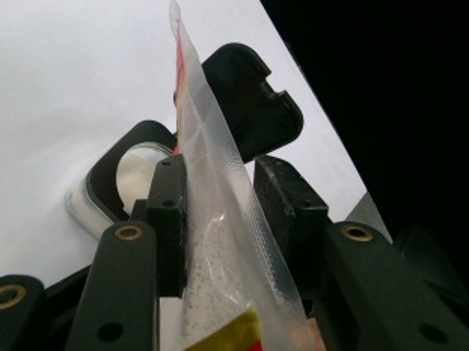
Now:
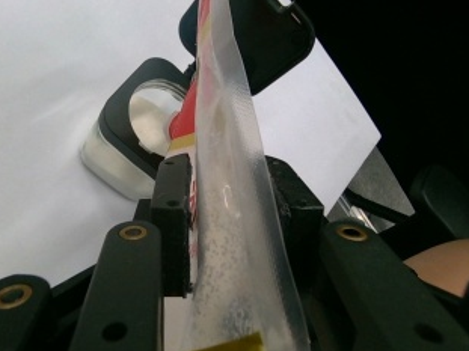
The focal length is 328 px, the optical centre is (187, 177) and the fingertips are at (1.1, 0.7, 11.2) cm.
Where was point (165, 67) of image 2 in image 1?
[158, 130]
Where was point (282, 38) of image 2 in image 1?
[272, 120]
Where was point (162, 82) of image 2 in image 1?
[154, 144]
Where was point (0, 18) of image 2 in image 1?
[1, 60]
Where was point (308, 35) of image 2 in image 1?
[297, 122]
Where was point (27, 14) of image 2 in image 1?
[29, 57]
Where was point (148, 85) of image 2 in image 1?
[140, 146]
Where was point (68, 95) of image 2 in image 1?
[61, 140]
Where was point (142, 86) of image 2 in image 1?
[134, 147]
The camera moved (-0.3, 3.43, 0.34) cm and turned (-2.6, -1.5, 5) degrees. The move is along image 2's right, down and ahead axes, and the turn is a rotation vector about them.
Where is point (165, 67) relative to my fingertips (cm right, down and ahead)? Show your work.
In image 1: (158, 130)
Lens distortion: small
With the camera's turn undone = (158, 130) rotated by (2.6, 1.5, -5) degrees = (162, 117)
Parallax in y = 117 - 67 = 50 px
Pixels from centre = 117 - 177 = -60 px
Depth = (focal length × move down - pixels from centre × move ahead) / parallax = (328 × 3.43 - (-60) × 0.34) / 50 = (1125.04 - (-20.4)) / 50 = 1145.44 / 50 = 22.9 cm
Right of the camera = (x - centre x) × depth / focal length = (165 - 187) × 22.9 / 328 = -1.5 cm
Down from the camera = (y - centre y) × depth / focal length = (67 - 177) × 22.9 / 328 = -7.7 cm
From the fingertips = (right, down, depth) - fingertips = (-1.5, -7.7, 22.9) - (1.1, 0.7, 11.2) = (-2.6, -8.4, 11.7) cm
Between the fingers? no
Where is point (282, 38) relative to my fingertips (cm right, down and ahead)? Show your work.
In image 1: (272, 120)
Lens distortion: small
With the camera's turn undone = (272, 120) rotated by (2.6, 1.5, -5) degrees = (276, 96)
Parallax in y = 96 - 38 = 58 px
Pixels from centre = 96 - 177 = -81 px
Depth = (focal length × move down - pixels from centre × move ahead) / parallax = (328 × 3.43 - (-81) × 0.34) / 58 = (1125.04 - (-27.54)) / 58 = 1152.58 / 58 = 19.9 cm
Right of the camera = (x - centre x) × depth / focal length = (282 - 187) × 19.9 / 328 = 5.8 cm
Down from the camera = (y - centre y) × depth / focal length = (38 - 177) × 19.9 / 328 = -8.4 cm
From the fingertips = (right, down, depth) - fingertips = (5.8, -8.4, 19.9) - (1.1, 0.7, 11.2) = (4.7, -9.1, 8.7) cm
Between the fingers? no
